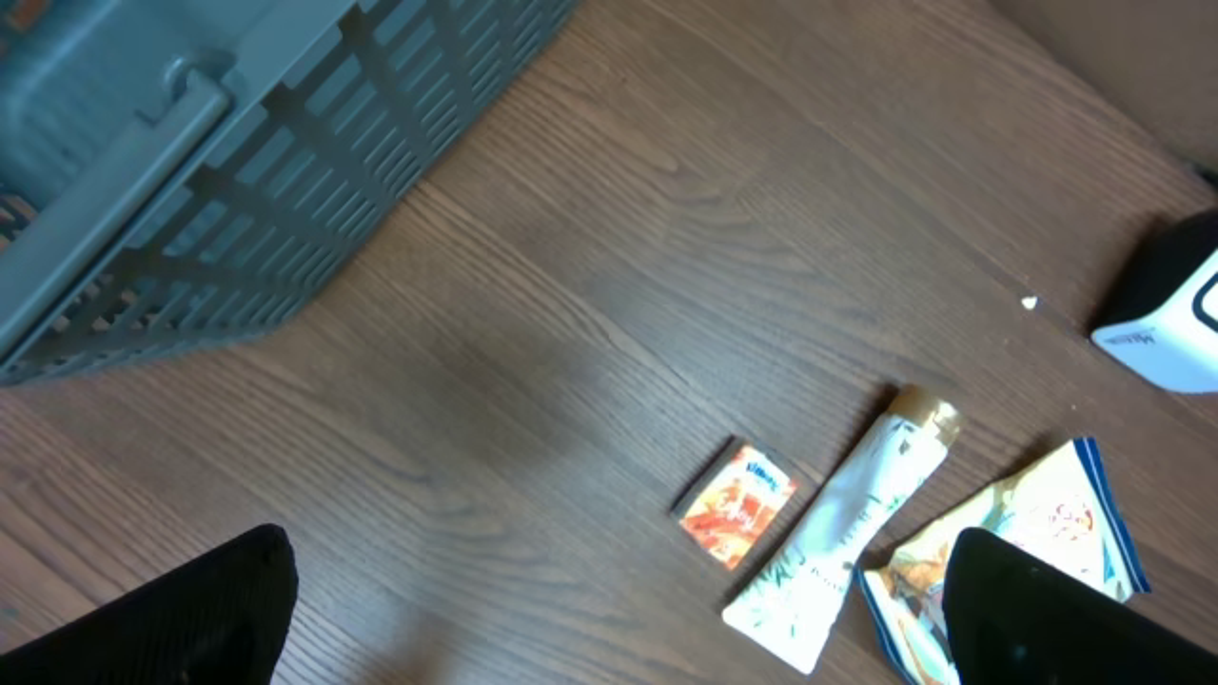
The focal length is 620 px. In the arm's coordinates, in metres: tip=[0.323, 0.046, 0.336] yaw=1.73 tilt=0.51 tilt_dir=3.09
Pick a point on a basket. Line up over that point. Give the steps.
Basket: at (217, 145)
Spot straight below the gripper: (553, 410)
Offset right in the picture ≈ -0.113 m
Offset up in the picture ≈ 0.098 m
Picture right, in the arm's axes = (cos(yaw), sin(yaw)) = (cos(1.73), sin(1.73)) = (-0.159, 0.987)
Picture up, in the arm's axes = (-sin(yaw), cos(yaw)) = (-0.987, -0.159)
Move = offset right * picture right + offset up * picture up = -0.113 * (-0.159, 0.987) + 0.098 * (-0.987, -0.159) = (-0.079, -0.127) m
Goal = tip + move = (0.323, 0.046) + (-0.079, -0.127) = (0.244, -0.081) m
Distance to move = sqrt((-0.079)^2 + (-0.127)^2) = 0.150 m
Lined up already (within 0.02 m)? 0.150 >= 0.02, so no
